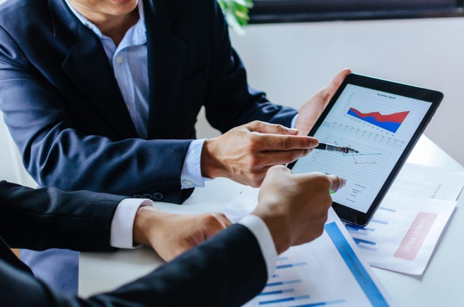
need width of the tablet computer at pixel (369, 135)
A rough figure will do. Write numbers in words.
Fifteen centimetres.

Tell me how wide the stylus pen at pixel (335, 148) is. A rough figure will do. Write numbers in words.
One centimetre.

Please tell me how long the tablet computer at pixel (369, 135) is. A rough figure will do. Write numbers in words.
Twenty-three centimetres.

